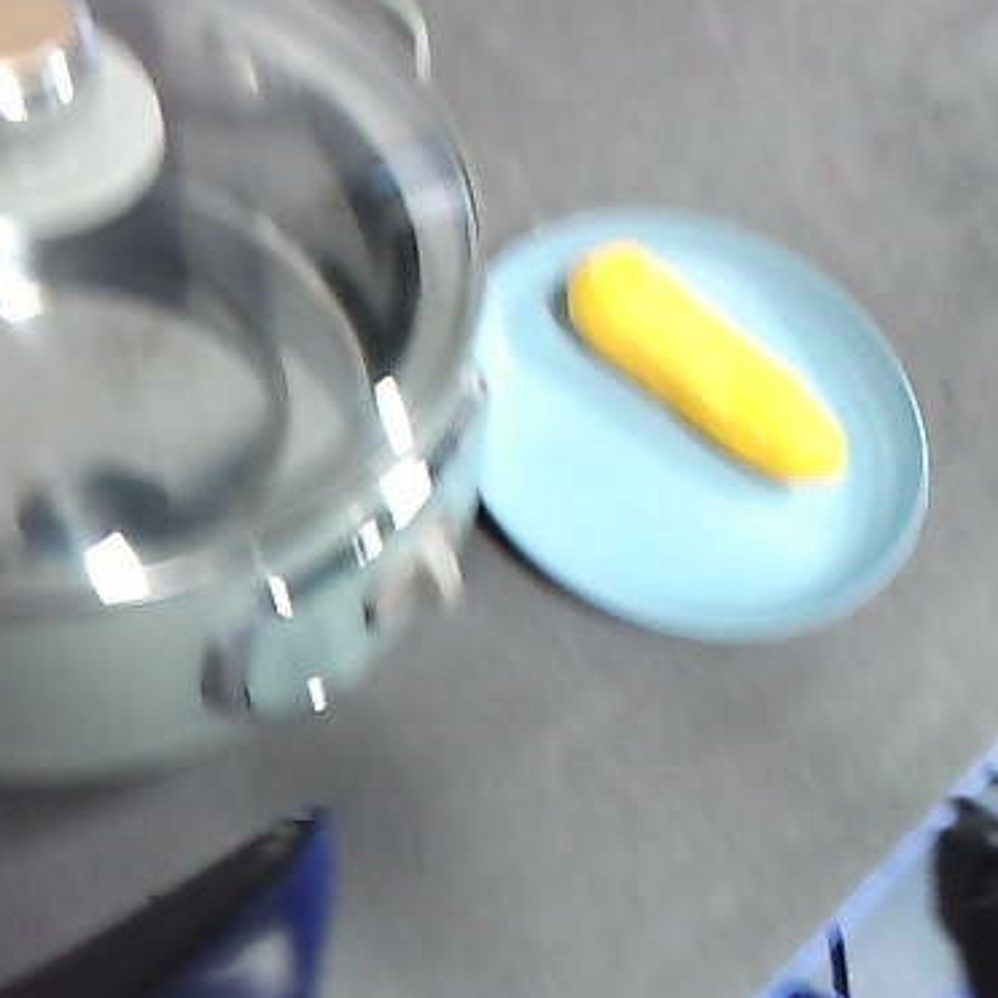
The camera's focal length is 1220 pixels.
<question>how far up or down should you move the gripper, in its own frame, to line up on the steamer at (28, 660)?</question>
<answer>1.7 in down</answer>
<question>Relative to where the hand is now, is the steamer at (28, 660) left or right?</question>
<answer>left</answer>
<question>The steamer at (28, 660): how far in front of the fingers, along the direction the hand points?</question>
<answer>around 5.9 in</answer>
